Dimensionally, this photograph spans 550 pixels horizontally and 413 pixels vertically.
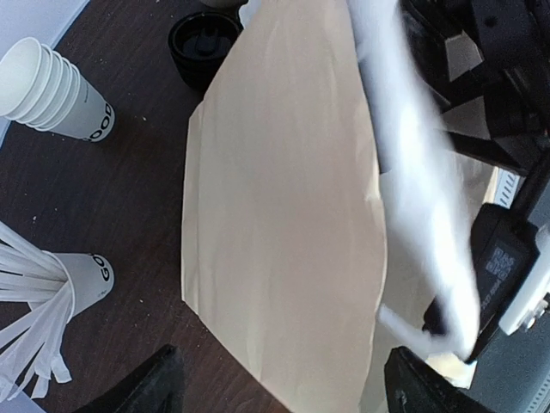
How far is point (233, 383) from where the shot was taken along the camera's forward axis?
352 mm

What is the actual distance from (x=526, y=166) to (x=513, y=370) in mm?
504

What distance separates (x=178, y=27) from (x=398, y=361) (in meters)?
0.37

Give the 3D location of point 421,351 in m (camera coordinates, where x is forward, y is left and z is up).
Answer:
(0.083, -0.047, -0.046)

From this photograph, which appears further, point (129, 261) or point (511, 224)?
point (129, 261)

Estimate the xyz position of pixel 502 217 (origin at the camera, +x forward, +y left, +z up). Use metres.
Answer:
(0.066, -0.062, -0.001)

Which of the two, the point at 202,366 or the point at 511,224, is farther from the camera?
the point at 202,366

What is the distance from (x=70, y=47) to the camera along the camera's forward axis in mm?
360

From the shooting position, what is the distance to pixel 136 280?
1.158ft

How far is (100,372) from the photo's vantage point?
0.35 m

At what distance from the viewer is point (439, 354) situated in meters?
0.08

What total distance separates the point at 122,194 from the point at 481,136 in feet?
1.31

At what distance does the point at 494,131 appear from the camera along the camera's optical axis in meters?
0.08

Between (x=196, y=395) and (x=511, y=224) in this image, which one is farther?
(x=196, y=395)

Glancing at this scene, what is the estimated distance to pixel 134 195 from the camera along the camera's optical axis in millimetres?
356

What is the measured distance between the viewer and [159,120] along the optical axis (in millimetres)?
359

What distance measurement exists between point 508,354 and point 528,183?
1.591 feet
